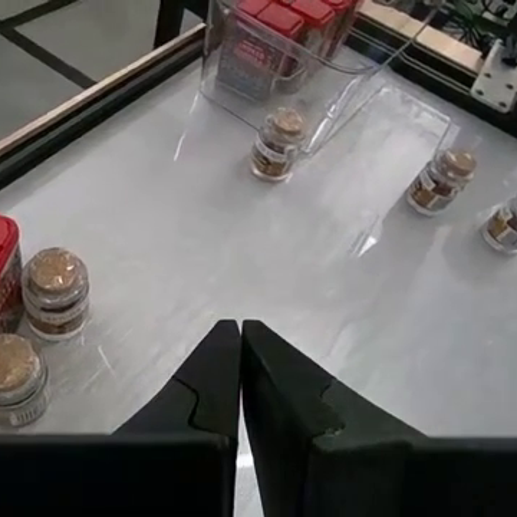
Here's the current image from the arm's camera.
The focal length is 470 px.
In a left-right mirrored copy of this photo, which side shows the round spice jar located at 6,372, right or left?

Right

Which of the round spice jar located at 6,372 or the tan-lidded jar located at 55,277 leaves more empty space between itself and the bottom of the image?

The tan-lidded jar

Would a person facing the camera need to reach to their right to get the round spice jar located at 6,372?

Yes

